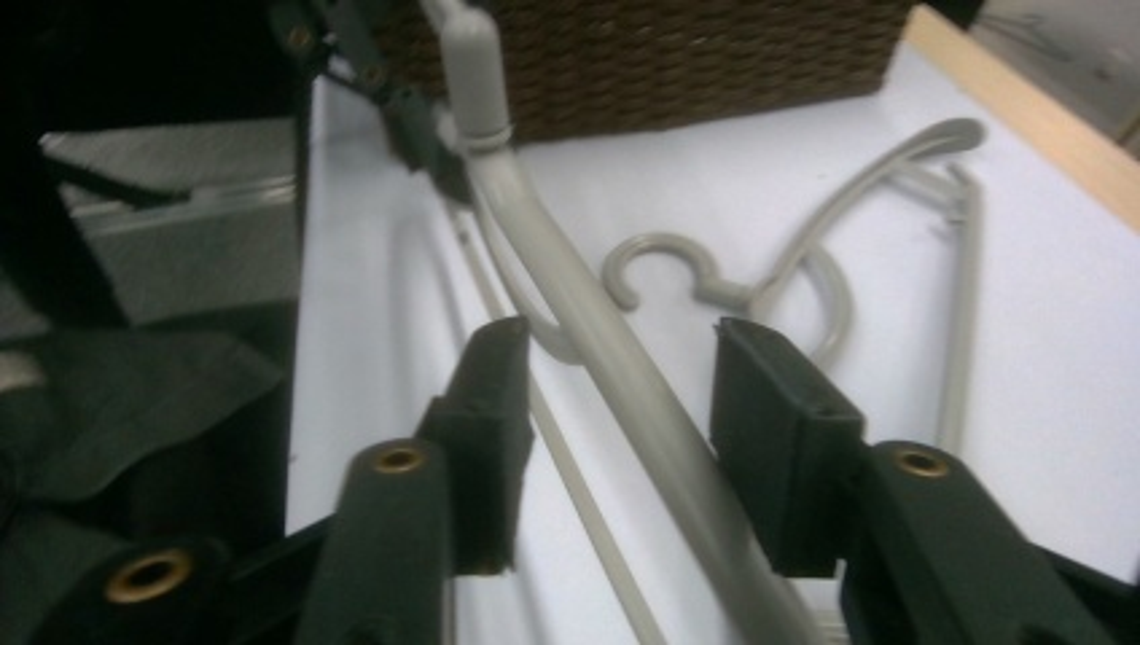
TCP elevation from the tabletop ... 15.5 cm.
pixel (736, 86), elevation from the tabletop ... 2.5 cm.
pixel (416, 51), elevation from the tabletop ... 7.6 cm.
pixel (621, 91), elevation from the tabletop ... 3.4 cm.
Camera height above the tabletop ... 24.8 cm.
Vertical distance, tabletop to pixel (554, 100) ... 3.4 cm.
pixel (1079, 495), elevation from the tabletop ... 0.0 cm.
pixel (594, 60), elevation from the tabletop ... 5.7 cm.
